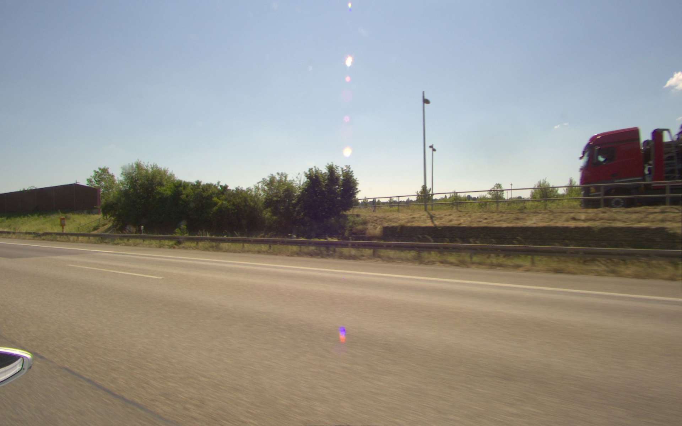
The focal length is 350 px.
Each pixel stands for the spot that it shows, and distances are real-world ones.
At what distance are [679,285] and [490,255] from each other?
488cm

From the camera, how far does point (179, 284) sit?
8.65 m

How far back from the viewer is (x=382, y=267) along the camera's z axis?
12.4m

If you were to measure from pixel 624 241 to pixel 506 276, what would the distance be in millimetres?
6042

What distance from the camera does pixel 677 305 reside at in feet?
21.5

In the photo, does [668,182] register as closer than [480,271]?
No

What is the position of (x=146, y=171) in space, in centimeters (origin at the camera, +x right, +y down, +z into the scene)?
(-1717, -404, 3071)

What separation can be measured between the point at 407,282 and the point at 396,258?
15.5 feet

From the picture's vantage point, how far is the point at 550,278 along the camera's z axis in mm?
9797

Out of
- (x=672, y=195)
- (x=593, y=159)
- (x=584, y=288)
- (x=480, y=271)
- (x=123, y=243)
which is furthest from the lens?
(x=123, y=243)

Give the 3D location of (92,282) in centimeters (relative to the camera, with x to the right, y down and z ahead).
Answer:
(-641, 156, 897)

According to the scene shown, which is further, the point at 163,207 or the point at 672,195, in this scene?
the point at 163,207

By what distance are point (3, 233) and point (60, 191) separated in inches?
427

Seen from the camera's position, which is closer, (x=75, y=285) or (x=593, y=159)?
(x=75, y=285)

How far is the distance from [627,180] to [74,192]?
188ft

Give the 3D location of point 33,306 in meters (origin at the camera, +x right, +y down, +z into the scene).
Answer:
(-5.68, 1.54, 6.43)

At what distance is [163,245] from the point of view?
72.0 ft

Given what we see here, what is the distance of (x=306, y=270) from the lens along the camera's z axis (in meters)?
11.5

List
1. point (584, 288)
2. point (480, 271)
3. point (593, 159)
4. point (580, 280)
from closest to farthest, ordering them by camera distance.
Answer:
point (584, 288) → point (580, 280) → point (480, 271) → point (593, 159)

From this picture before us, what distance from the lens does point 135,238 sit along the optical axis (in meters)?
25.0

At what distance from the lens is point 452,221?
16537mm

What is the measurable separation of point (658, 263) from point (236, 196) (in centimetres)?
2304

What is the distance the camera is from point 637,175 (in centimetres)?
1543
